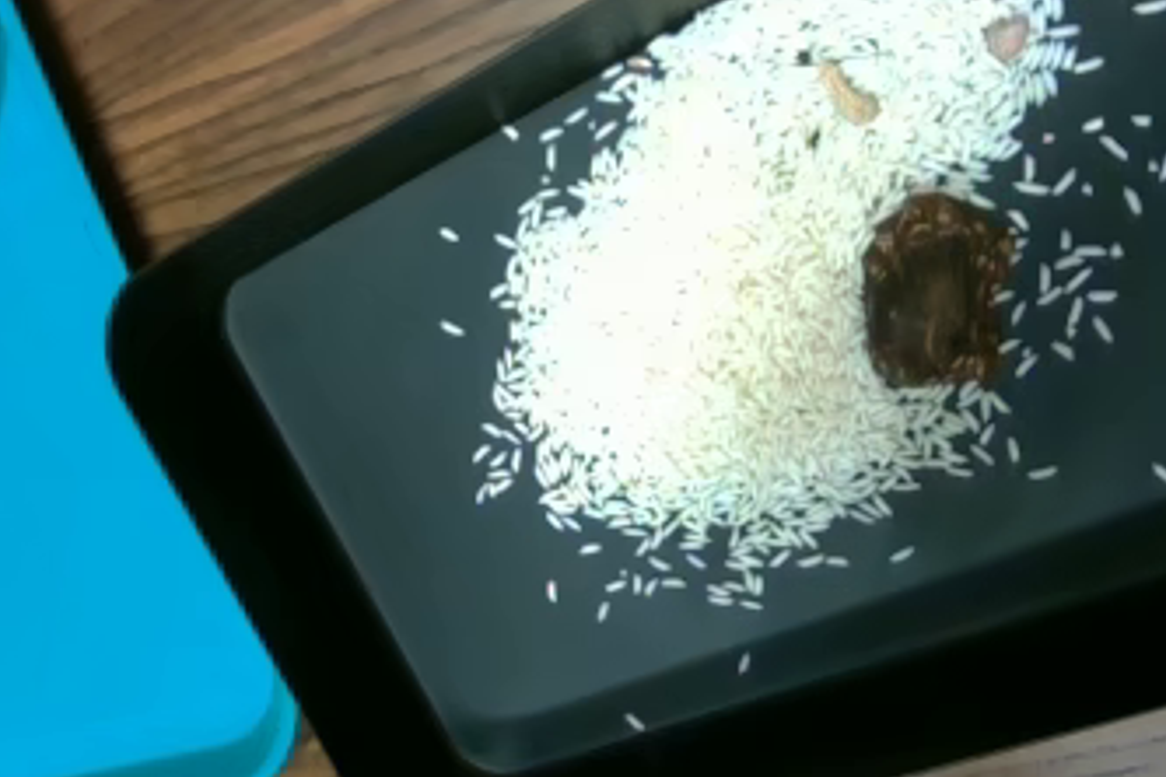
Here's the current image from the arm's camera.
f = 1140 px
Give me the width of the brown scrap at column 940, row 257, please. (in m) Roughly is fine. 0.03 meters
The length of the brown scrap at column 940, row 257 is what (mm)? Approximately 43 millimeters.
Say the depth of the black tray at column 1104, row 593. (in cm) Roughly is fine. The black tray at column 1104, row 593 sits about 27 centimeters away.
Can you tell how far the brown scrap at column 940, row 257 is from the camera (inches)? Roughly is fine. 10 inches from the camera.
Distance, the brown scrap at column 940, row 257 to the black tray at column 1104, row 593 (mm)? Straight line: 93 millimeters.
